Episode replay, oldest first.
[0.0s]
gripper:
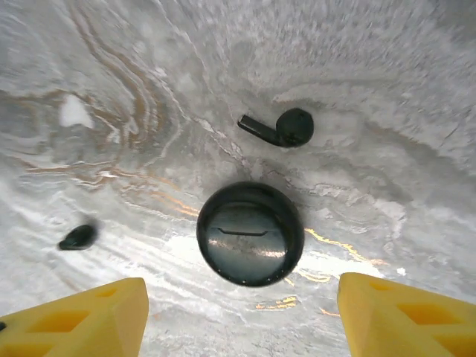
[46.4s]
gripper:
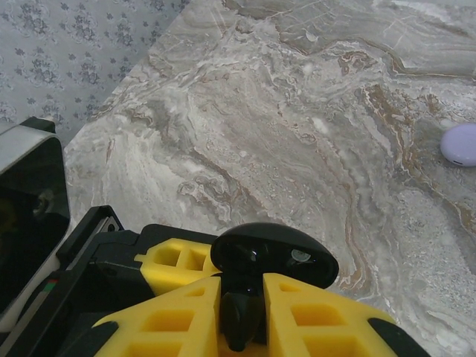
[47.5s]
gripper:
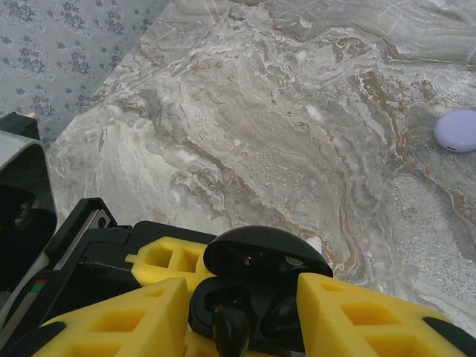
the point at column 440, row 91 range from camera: 0.35 m
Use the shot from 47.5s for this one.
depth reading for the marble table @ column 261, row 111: 0.43 m
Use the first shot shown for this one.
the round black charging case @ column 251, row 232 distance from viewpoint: 0.12 m
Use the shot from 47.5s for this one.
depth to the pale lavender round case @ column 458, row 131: 0.31 m
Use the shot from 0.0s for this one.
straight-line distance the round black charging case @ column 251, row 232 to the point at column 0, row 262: 0.20 m
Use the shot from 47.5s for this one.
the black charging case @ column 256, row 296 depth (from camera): 0.10 m
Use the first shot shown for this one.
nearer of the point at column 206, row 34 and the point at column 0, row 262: the point at column 206, row 34
